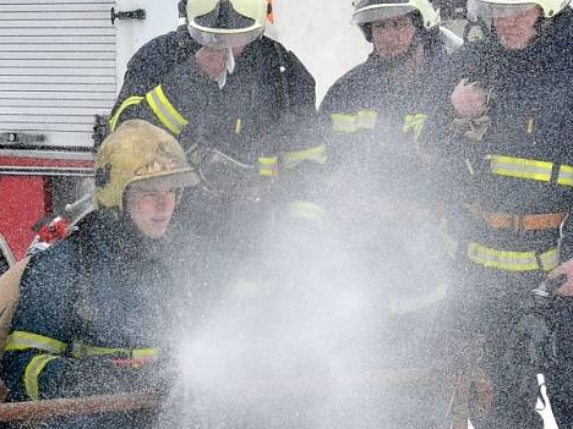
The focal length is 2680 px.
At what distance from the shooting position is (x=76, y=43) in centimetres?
1148

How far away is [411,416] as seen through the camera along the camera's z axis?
9072mm

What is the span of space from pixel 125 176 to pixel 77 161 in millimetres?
4122

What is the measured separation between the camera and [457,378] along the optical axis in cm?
652

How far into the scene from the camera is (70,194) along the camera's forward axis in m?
11.6

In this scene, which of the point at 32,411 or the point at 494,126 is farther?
the point at 494,126

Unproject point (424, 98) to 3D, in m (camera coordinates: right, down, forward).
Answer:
(0.47, -0.40, 9.24)

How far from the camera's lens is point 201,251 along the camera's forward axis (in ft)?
29.4

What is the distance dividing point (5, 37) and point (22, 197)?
0.75 metres

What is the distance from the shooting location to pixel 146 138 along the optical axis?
749 cm

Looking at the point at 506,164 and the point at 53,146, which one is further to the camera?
the point at 53,146

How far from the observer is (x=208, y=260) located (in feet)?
29.5

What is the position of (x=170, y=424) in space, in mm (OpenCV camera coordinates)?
(-293, 533, 6784)

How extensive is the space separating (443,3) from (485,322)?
18.0 feet

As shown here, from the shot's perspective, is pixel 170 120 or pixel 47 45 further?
pixel 47 45

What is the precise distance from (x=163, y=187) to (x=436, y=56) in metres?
2.32

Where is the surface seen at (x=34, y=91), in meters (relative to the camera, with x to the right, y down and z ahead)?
(-1.10, -0.54, 11.75)

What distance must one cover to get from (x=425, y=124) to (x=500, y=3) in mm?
636

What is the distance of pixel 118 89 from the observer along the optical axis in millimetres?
11253

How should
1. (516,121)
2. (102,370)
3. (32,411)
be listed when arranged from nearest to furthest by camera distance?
1. (32,411)
2. (102,370)
3. (516,121)

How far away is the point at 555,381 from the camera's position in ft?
28.1

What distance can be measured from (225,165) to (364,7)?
2.78 feet

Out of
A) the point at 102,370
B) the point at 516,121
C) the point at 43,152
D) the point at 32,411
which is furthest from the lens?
the point at 43,152
